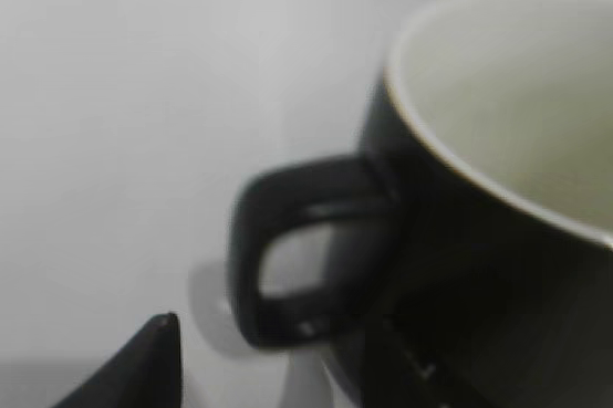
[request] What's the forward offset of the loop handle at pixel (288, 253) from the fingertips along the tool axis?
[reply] Approx. 2.2 in.
